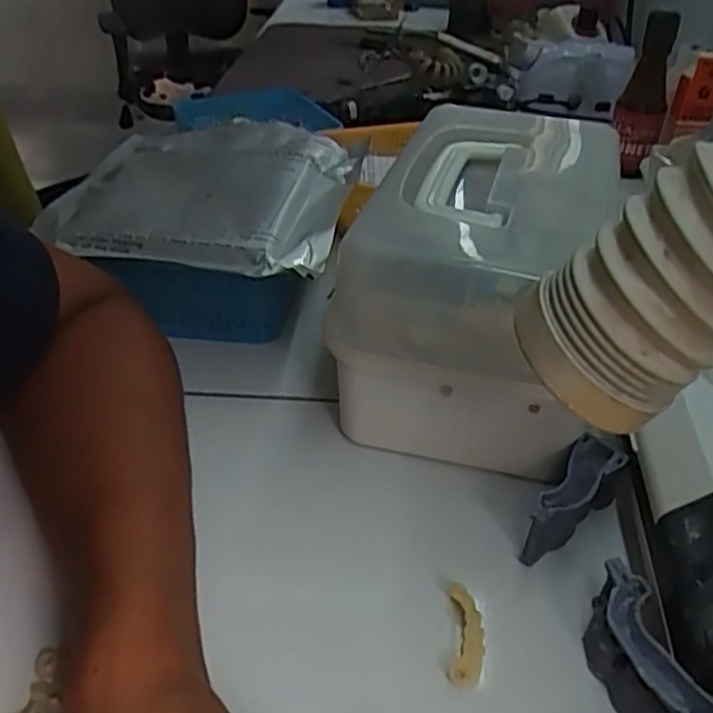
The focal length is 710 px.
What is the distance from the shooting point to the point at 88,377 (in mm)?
343

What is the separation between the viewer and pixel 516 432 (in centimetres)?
37.3

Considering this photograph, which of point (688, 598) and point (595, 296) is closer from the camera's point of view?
point (595, 296)

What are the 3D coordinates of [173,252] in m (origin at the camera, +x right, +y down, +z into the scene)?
(-0.105, -0.059, 0.425)

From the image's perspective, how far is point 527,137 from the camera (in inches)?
17.48

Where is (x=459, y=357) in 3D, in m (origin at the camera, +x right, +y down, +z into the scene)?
(0.053, 0.001, 0.359)

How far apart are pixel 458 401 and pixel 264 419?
0.13 m

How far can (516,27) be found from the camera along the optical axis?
81.8 centimetres

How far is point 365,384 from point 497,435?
77 mm

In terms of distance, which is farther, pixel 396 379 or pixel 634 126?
pixel 634 126

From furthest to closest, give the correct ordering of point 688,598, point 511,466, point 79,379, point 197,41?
1. point 197,41
2. point 511,466
3. point 79,379
4. point 688,598

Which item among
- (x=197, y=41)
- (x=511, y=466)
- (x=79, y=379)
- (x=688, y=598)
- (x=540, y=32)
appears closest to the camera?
(x=688, y=598)

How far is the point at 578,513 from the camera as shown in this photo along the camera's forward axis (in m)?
0.36

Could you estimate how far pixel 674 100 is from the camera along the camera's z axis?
2.317 feet

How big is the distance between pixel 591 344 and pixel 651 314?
0.83 inches

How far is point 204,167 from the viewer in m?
0.49

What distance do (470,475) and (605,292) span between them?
205 mm

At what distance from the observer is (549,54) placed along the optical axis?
772 mm

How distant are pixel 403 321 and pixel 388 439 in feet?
0.26

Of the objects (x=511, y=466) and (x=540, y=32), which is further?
(x=540, y=32)

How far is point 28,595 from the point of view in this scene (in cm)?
31.9

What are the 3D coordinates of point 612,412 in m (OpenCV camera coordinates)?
(0.085, 0.019, 0.226)

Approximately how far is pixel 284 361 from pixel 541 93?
0.48 metres
